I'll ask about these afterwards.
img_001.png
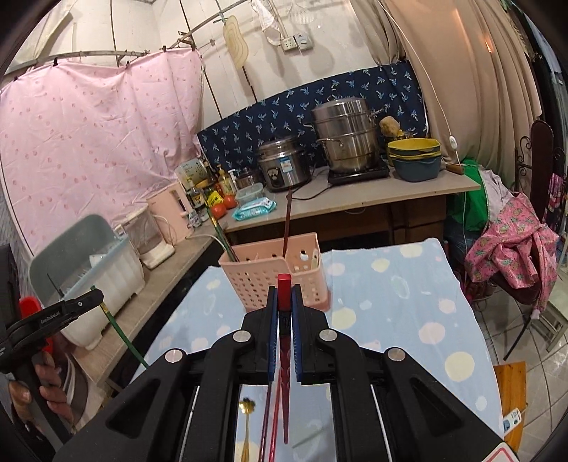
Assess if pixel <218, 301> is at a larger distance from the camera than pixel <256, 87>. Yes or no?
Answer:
No.
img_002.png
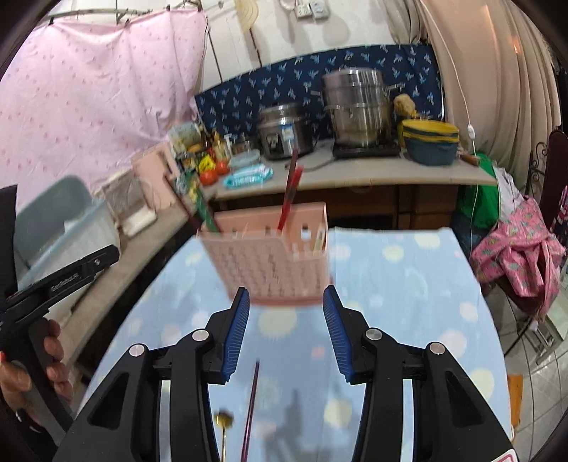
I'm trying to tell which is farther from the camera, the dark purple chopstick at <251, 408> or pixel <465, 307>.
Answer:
pixel <465, 307>
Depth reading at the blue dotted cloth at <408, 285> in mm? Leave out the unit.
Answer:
322
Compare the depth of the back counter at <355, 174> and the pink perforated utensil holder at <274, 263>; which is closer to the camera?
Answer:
pink perforated utensil holder
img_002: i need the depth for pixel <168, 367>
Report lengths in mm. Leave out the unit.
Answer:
63
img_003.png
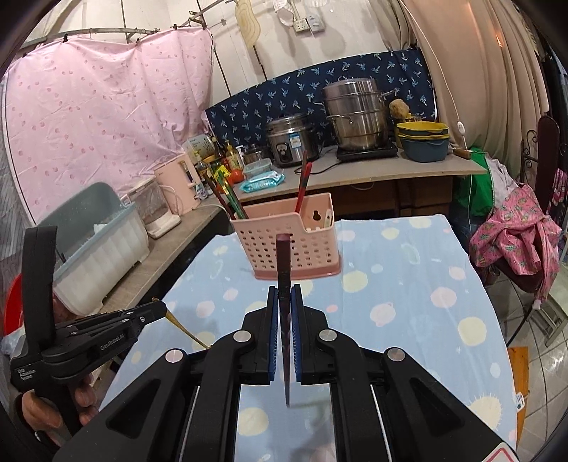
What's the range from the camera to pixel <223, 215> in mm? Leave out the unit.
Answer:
923
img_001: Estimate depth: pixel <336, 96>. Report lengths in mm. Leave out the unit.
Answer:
1022
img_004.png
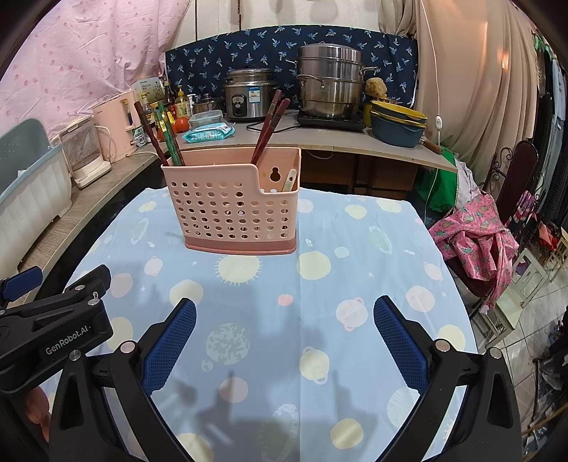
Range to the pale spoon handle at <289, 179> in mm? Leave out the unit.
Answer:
313
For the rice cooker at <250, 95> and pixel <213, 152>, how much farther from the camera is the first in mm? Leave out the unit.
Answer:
506
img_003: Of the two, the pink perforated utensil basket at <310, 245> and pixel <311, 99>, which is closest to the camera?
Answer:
pink perforated utensil basket at <310, 245>
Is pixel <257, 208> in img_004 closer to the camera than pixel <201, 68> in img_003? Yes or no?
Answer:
Yes.
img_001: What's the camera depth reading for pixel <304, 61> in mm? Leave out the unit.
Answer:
1033
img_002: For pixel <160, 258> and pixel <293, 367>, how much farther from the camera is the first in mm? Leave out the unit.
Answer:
332
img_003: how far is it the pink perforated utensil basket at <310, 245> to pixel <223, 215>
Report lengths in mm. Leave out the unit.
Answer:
627
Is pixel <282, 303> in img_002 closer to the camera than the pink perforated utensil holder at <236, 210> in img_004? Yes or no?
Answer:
No.
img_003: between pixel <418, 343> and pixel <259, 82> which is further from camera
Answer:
pixel <259, 82>
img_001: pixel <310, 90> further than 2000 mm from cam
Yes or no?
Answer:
No.
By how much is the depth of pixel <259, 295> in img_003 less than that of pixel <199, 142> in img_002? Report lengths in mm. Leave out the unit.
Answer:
792
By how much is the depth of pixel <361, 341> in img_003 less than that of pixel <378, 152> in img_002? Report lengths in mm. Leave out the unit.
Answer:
484
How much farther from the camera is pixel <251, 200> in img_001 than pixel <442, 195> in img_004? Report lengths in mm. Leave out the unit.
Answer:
273
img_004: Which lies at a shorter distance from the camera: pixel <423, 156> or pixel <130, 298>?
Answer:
pixel <130, 298>
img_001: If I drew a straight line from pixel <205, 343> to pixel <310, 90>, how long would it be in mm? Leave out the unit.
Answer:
1270
